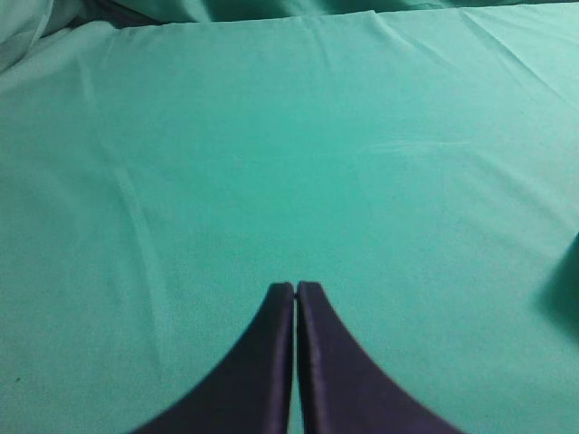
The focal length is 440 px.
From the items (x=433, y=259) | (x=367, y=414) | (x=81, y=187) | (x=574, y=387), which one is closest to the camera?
(x=367, y=414)

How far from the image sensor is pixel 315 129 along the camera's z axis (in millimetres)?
413

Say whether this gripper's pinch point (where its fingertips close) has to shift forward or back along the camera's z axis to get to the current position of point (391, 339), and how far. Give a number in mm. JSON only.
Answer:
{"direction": "forward", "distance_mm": 135}

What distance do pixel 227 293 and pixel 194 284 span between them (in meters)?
0.02

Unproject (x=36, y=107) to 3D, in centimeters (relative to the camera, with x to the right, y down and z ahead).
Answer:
(-25.5, -9.6, 45.3)

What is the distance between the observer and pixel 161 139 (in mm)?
410

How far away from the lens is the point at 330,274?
29.1 centimetres

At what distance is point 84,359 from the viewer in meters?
0.26

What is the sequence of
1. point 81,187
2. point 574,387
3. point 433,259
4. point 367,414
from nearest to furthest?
1. point 367,414
2. point 574,387
3. point 433,259
4. point 81,187

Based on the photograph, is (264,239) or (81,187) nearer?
(264,239)

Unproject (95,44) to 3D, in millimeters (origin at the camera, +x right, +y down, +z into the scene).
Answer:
(-240, -195, 556)

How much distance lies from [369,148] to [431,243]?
0.375ft

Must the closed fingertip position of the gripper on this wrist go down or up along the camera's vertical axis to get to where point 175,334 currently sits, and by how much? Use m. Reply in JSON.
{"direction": "down", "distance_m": 0.047}

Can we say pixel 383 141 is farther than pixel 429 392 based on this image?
Yes

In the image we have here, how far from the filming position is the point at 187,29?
0.58 meters

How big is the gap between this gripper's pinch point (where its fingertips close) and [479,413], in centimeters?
15.7

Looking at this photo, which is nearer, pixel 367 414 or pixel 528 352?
pixel 367 414

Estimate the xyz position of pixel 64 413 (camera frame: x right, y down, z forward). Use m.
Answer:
(-0.118, 0.111, 0.236)

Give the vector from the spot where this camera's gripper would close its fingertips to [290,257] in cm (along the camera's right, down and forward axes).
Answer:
(-0.1, 0.6, 18.3)

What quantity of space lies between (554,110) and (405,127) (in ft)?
0.48

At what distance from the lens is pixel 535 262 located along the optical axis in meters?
0.29

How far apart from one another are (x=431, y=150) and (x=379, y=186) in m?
0.07

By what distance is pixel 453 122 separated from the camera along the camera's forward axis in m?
0.41

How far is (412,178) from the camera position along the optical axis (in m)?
0.36

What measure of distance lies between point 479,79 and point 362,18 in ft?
0.62

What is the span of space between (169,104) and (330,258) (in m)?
0.26

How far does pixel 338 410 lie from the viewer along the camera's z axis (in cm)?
6.4
